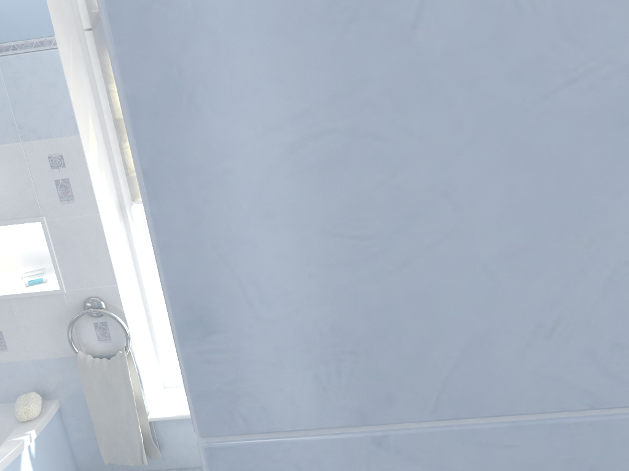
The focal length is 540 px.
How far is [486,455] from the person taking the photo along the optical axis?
24cm

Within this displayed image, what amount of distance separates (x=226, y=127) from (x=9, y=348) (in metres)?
2.78

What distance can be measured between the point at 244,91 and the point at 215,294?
8 centimetres

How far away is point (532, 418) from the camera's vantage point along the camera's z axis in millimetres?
236

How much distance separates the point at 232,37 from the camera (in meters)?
0.19

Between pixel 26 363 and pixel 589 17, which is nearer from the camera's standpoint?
pixel 589 17

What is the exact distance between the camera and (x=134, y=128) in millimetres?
204

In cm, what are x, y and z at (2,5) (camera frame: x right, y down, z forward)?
(-119, -88, 208)

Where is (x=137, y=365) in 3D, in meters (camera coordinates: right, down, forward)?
(-0.82, 0.60, 2.53)

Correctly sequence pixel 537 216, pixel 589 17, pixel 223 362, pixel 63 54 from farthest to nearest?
pixel 63 54
pixel 223 362
pixel 537 216
pixel 589 17

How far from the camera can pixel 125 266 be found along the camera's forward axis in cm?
251

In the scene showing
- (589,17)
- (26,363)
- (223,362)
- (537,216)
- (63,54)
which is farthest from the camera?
(26,363)

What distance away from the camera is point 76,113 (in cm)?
220

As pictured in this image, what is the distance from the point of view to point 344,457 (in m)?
0.24

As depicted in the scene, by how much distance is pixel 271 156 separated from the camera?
0.67ft

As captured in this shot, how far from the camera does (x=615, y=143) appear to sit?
197 millimetres

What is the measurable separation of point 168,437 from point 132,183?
124 cm

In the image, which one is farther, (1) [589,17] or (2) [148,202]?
(2) [148,202]

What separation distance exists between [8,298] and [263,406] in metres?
2.61

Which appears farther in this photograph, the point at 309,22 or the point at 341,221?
the point at 341,221

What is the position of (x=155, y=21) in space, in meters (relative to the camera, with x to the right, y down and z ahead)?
(-0.06, -0.08, 0.19)

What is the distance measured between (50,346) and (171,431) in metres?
0.70

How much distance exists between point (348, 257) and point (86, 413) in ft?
9.17
